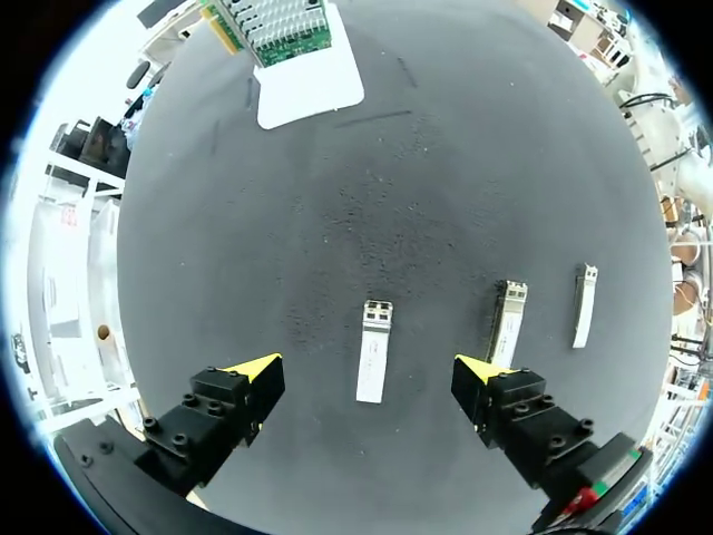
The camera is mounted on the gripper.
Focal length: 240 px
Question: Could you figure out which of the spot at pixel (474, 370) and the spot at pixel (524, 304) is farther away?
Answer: the spot at pixel (524, 304)

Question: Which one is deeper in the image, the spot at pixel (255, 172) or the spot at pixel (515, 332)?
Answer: The spot at pixel (255, 172) is farther.

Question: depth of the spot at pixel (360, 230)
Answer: Around 12.8 cm.

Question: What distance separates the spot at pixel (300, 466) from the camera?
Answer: Depth: 12.2 cm.

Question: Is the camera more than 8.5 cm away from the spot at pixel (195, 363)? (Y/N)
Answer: Y

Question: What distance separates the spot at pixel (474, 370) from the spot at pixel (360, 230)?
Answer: Close to 9.1 cm.

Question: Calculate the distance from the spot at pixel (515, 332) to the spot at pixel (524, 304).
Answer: Roughly 2.0 cm.

